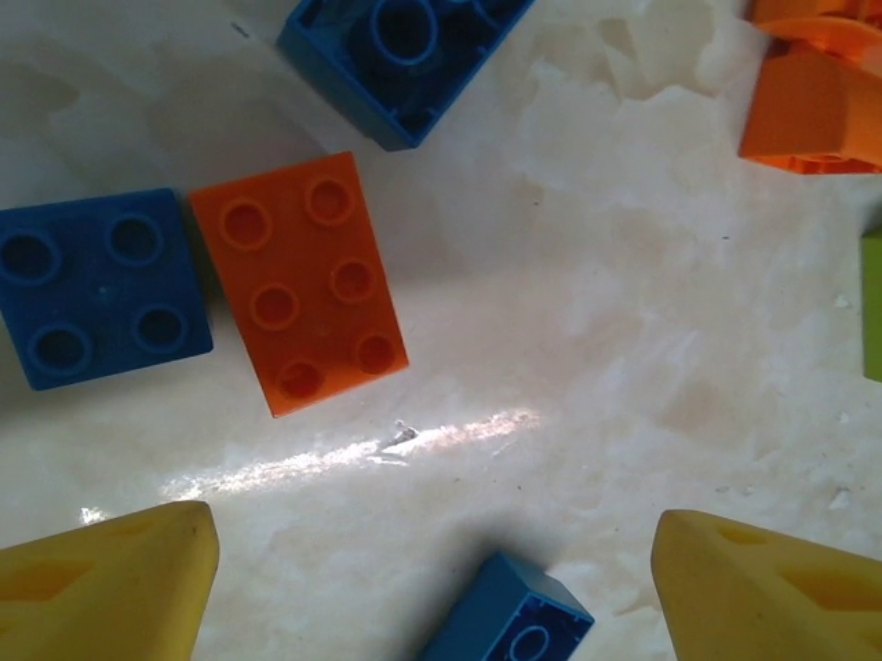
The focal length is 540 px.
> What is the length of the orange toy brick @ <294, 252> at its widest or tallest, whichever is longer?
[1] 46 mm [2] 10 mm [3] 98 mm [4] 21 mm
1
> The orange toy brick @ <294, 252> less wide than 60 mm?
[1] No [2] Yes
2
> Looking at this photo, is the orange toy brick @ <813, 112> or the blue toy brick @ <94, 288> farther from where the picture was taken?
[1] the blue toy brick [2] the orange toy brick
2
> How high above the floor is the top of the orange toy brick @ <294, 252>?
23 mm
